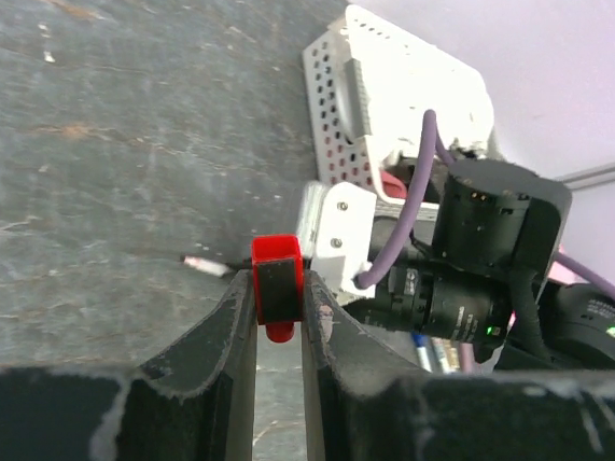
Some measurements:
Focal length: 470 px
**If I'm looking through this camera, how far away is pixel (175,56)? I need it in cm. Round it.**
41

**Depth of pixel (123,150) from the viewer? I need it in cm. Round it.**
35

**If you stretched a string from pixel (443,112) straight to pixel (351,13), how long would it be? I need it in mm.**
147

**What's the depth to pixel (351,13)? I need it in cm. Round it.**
47

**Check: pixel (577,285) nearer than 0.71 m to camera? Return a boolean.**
true

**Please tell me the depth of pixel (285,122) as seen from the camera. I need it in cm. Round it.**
49

